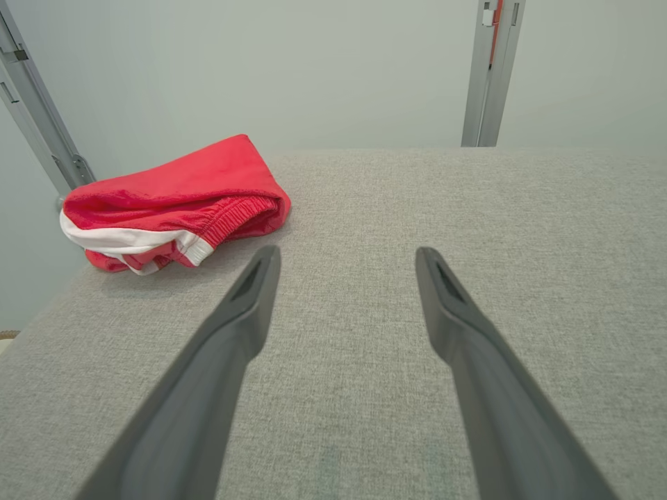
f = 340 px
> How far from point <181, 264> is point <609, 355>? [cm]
Roughly 29 cm.
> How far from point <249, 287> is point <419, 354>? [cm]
Roughly 13 cm.
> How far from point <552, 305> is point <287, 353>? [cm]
Roughly 16 cm.
